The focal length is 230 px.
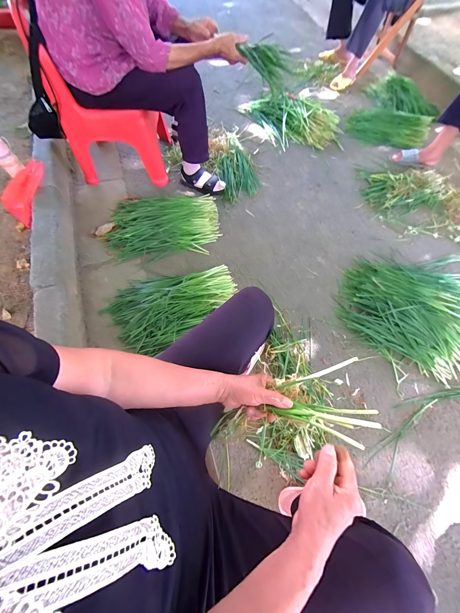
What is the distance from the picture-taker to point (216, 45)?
738mm

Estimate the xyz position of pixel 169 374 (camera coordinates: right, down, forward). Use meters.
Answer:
(-0.094, 0.106, 0.365)

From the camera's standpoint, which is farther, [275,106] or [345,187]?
[275,106]

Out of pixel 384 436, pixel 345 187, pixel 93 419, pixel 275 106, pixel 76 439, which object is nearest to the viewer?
pixel 76 439

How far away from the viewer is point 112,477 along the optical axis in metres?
0.20

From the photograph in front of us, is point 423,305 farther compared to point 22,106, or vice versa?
point 22,106

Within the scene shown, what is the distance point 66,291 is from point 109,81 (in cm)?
72.7

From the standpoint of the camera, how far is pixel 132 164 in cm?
129.2

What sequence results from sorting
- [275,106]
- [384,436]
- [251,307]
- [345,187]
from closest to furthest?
1. [251,307]
2. [384,436]
3. [345,187]
4. [275,106]

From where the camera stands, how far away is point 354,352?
868 mm

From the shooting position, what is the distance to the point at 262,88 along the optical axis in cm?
161.0

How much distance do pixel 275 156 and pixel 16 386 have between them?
1550 mm

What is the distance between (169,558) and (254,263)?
0.92 m

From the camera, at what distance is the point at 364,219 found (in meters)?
1.17

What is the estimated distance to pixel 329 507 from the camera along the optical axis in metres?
0.27

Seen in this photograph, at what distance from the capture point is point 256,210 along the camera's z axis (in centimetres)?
114.9

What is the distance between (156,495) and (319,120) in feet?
5.97

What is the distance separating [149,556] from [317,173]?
1531mm

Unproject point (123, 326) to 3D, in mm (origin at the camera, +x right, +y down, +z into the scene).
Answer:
(-399, 73, 873)

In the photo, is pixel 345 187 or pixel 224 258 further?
pixel 345 187

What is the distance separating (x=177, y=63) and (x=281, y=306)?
0.91 meters

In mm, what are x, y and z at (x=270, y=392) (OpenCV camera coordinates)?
(65, 139, 379)

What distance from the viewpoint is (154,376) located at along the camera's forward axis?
351 mm
